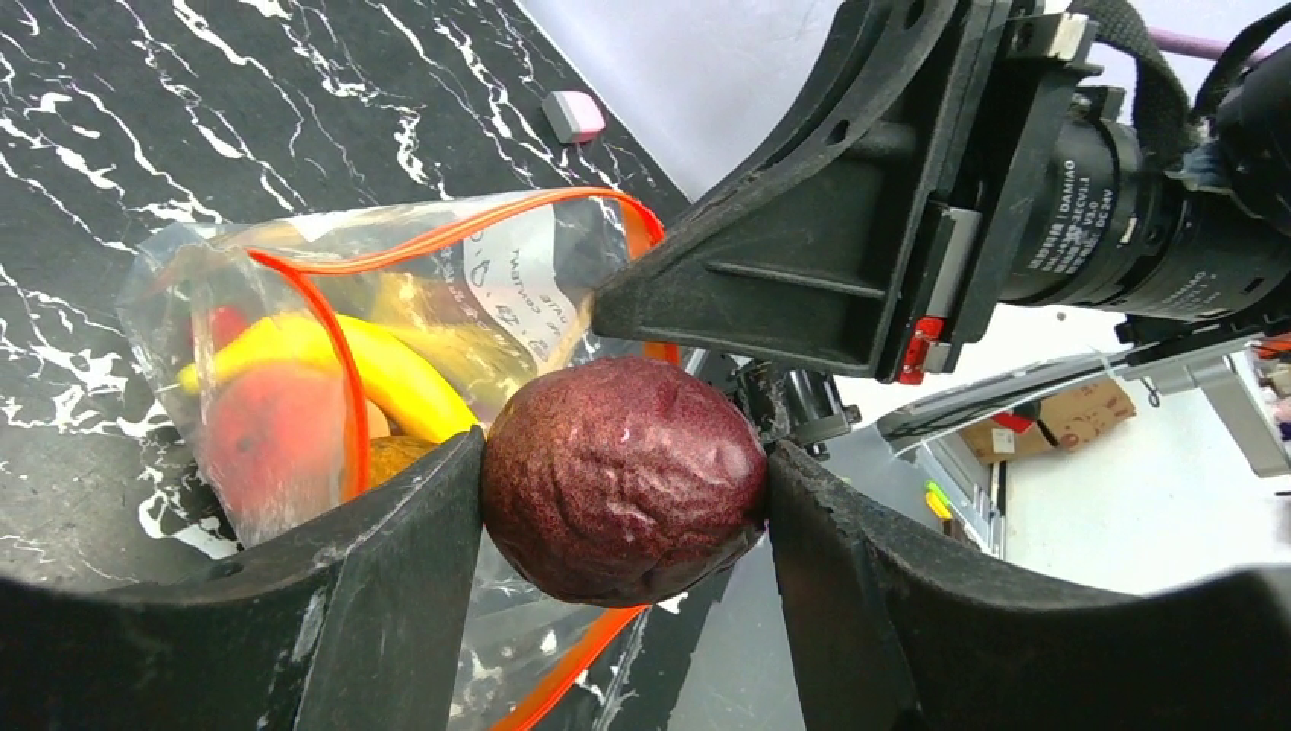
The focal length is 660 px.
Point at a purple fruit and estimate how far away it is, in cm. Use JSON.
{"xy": [624, 472], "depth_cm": 12.1}
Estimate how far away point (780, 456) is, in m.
0.133
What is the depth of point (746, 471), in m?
0.129
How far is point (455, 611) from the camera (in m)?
0.122
